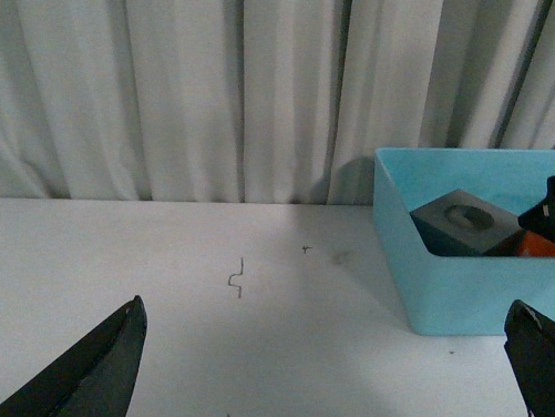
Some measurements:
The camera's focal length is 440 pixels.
For this image, determine the depth of pixel (252, 235). Answer: 0.579 meters or so.
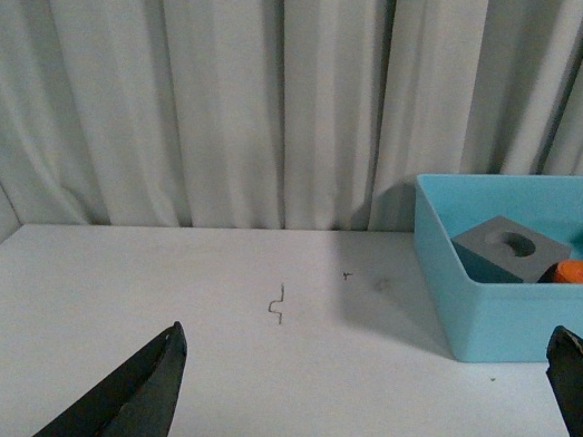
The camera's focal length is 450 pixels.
For this image, determine the depth of the cylinder at (581, 274). Answer: 0.410 meters or so.
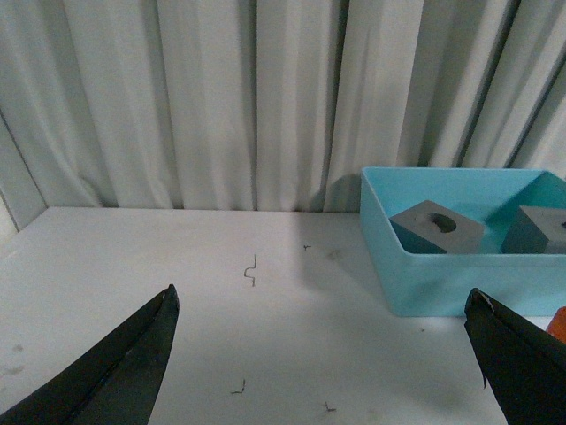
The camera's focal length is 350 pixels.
For this image, determine the depth of the blue box at (424, 283). Answer: 0.397 meters or so.
